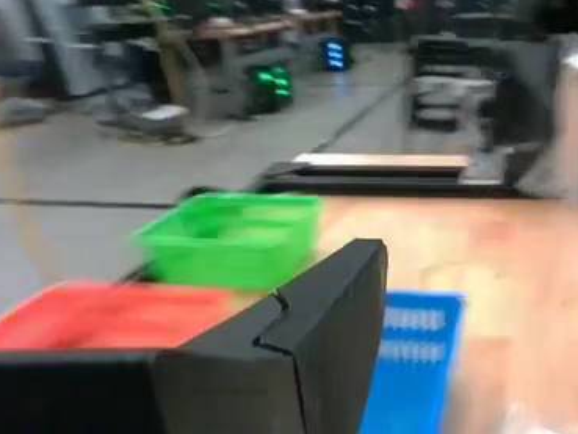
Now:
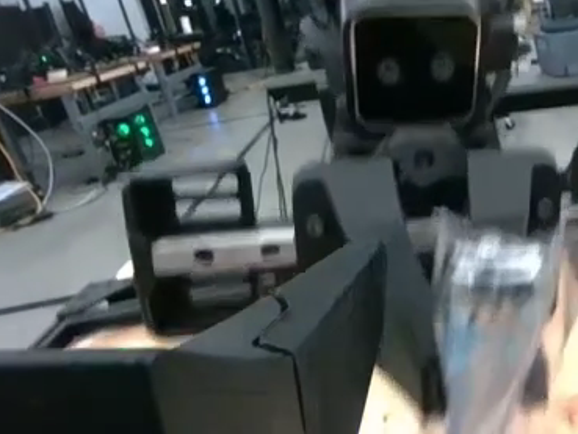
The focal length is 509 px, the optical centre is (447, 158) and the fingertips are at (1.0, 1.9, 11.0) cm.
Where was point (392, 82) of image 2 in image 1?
[558, 7]
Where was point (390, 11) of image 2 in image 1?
out of view
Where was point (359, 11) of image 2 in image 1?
out of view
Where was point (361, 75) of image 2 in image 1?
[543, 1]
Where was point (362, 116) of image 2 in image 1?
[537, 26]
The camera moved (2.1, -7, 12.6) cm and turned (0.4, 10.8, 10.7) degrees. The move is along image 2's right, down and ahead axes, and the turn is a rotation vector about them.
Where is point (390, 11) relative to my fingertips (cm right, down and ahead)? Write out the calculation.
Match in image 1: out of view, so can't triangulate
Depth by eye ≈ 16.3 cm
Right of the camera = (x − centre x) × depth / focal length = (390 − 447) × 16.3 / 509 = -1.8 cm
Down from the camera = (y − centre y) × depth / focal length = (11 − 158) × 16.3 / 509 = -4.7 cm
Offset = (right, down, depth) − fingertips = (-1.8, -4.7, 16.3) − (1.0, 1.9, 11.0) = (-2.8, -6.6, 5.3) cm
If I closed now, would that point be between the fingertips? no
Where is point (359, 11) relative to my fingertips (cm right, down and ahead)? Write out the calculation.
Match in image 1: out of view, so can't triangulate
Depth by eye ≈ 16.2 cm
Right of the camera = (x − centre x) × depth / focal length = (359 − 447) × 16.2 / 509 = -2.8 cm
Down from the camera = (y − centre y) × depth / focal length = (11 − 158) × 16.2 / 509 = -4.7 cm
Offset = (right, down, depth) − fingertips = (-2.8, -4.7, 16.2) − (1.0, 1.9, 11.0) = (-3.8, -6.6, 5.2) cm
If I closed now, would that point be between the fingertips? no
